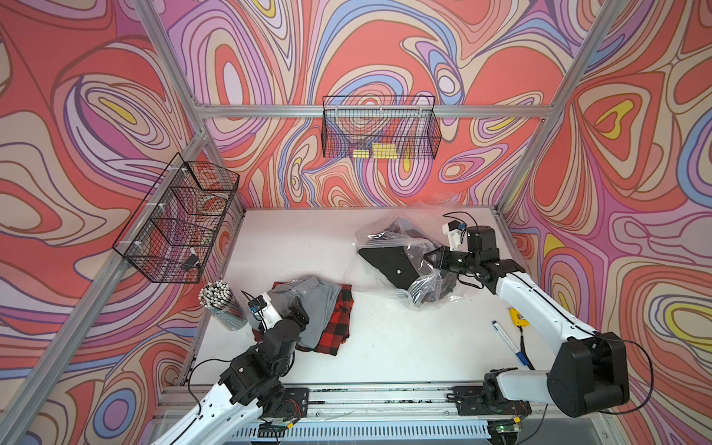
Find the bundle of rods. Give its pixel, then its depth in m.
(216, 297), 0.750 m
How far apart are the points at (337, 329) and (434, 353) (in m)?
0.310
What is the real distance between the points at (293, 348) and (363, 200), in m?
0.793
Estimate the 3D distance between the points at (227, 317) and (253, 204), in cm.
59.1
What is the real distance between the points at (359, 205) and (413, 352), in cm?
67.9
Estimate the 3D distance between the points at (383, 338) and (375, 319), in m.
0.067
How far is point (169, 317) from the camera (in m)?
0.809
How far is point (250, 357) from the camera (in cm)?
58.7
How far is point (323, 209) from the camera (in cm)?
127.3
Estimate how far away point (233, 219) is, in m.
1.223
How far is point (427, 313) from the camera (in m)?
0.920
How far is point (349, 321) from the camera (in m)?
0.891
